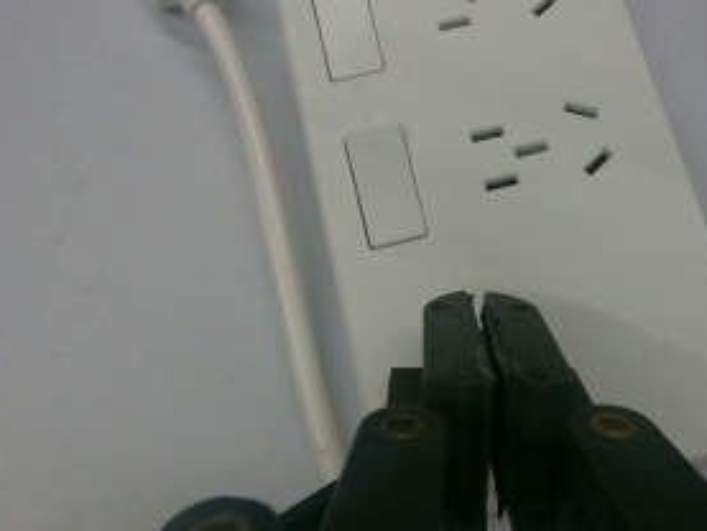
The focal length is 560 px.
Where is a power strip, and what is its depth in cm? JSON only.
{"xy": [501, 177], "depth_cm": 12.7}
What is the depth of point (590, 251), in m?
0.123
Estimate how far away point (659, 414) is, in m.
0.115
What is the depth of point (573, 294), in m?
0.121
